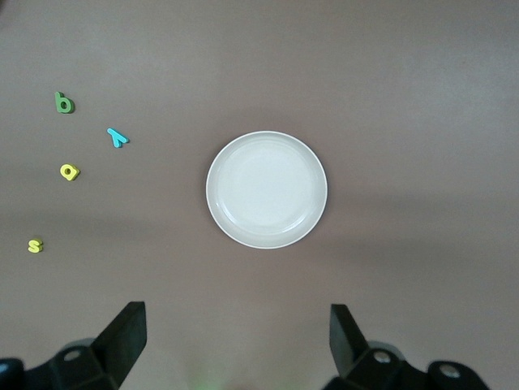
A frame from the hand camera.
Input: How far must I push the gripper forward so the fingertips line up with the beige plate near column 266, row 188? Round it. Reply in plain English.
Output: In the pointing direction, the distance still to close between the jaws and the beige plate near column 266, row 188 is 38 cm.
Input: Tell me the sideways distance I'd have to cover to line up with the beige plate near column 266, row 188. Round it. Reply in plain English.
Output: Taken left-right from the claw, the beige plate near column 266, row 188 is located 2 cm to the right.
